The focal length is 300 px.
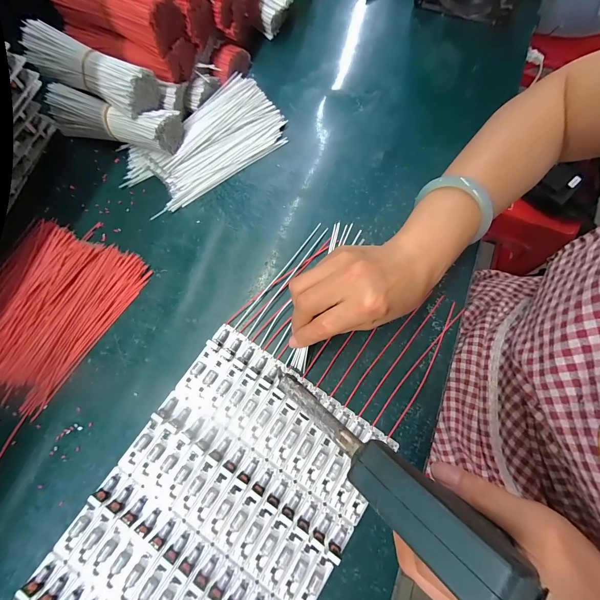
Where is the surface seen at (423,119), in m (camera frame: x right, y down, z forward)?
(0.144, -0.211, 0.347)

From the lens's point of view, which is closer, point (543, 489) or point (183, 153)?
point (543, 489)

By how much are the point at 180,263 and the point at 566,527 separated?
34.5 cm

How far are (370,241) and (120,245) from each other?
10.24 inches

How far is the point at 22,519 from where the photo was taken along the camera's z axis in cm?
24.4

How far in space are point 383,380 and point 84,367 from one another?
27.8 cm

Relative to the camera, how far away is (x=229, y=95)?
1.112 feet

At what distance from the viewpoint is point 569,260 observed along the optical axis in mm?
242

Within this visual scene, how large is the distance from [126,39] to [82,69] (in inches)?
2.16

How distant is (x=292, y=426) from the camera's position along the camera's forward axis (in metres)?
0.263

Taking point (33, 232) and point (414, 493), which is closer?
point (414, 493)

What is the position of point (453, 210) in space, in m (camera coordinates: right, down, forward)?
(0.130, -0.076, 0.253)

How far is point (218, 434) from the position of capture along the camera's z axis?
0.261 meters

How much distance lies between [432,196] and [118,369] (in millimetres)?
329

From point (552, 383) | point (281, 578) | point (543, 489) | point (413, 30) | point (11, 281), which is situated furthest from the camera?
point (413, 30)

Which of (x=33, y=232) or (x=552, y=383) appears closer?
(x=552, y=383)

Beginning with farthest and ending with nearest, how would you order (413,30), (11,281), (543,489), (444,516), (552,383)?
1. (413,30)
2. (11,281)
3. (543,489)
4. (552,383)
5. (444,516)

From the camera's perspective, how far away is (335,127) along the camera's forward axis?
34.5cm

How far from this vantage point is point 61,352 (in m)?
0.278

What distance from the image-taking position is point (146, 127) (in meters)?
0.297

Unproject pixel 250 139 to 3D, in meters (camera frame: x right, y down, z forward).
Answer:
(-0.057, -0.183, 0.339)

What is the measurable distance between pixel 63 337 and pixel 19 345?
0.034 m

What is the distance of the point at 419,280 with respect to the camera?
24.1cm
